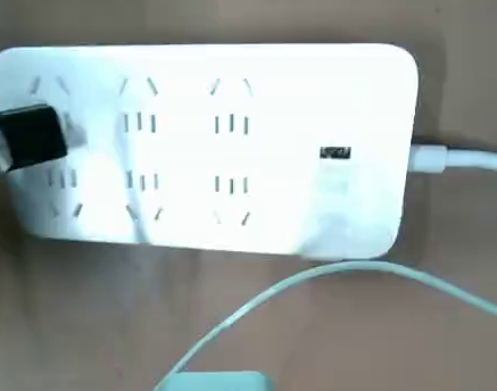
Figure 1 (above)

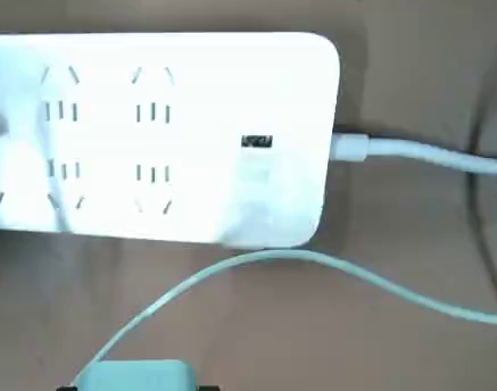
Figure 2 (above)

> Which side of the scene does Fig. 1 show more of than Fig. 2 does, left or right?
left
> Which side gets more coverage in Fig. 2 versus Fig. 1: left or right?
right
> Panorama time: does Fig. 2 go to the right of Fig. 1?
yes
